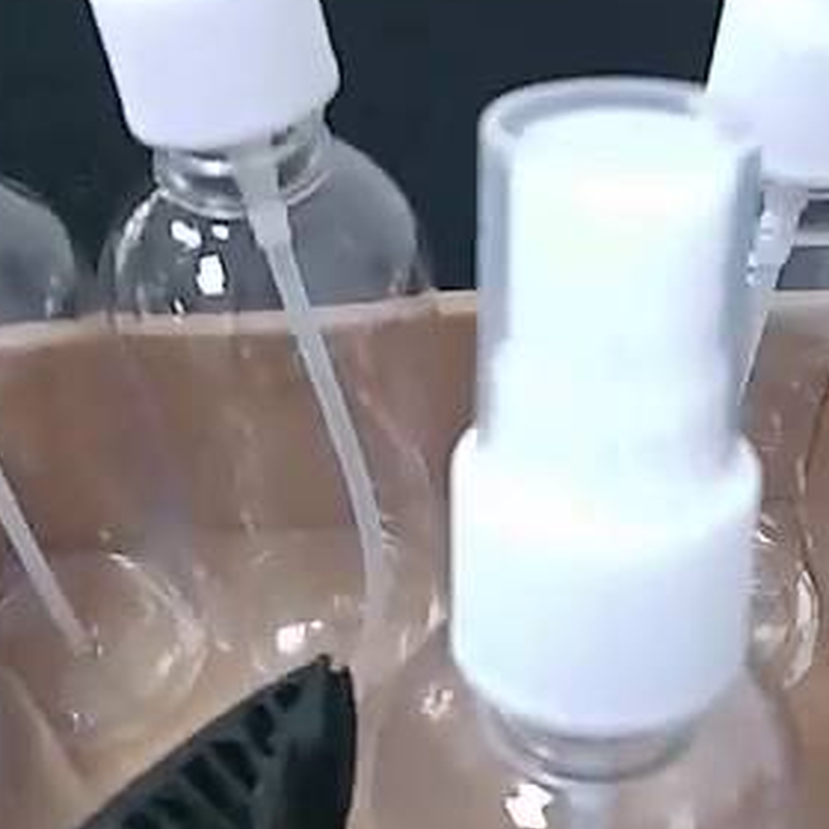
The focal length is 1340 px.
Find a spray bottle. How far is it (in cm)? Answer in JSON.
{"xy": [270, 250], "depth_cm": 16.0}
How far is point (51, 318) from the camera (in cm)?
16.9
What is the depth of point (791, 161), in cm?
15.0
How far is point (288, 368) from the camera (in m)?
0.179
